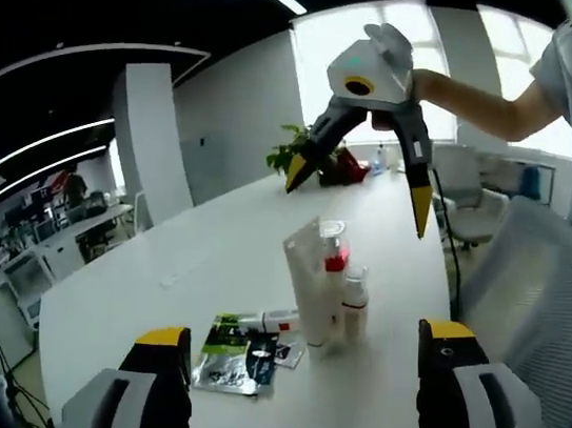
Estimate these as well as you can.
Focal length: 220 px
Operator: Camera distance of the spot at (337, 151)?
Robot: Roughly 115.2 centimeters
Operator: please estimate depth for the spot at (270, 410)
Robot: Roughly 18.3 centimeters
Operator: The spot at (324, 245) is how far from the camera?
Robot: Roughly 24.8 centimeters
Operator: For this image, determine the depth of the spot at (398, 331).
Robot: Roughly 25.9 centimeters
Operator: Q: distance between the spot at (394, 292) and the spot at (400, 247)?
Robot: Roughly 16.5 centimeters
